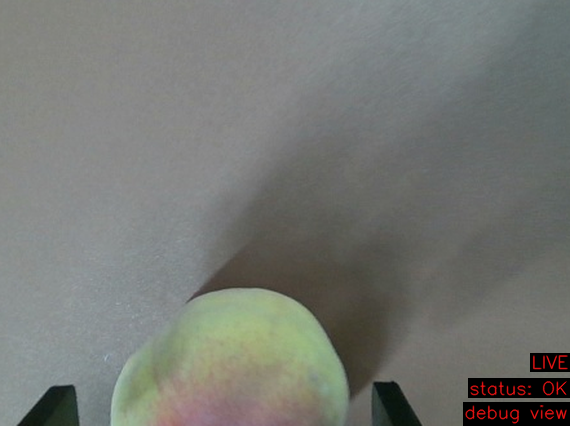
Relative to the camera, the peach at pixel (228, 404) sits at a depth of 15 centimeters.
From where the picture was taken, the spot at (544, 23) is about 17 centimeters away.
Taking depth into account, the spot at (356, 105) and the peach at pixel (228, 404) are 11 centimeters apart.
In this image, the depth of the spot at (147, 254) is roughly 20 centimeters.
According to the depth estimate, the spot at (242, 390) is 15 centimeters from the camera.
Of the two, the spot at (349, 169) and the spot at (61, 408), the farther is the spot at (349, 169).
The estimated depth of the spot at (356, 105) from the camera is 18 centimeters.
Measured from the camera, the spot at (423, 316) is 19 centimeters away.
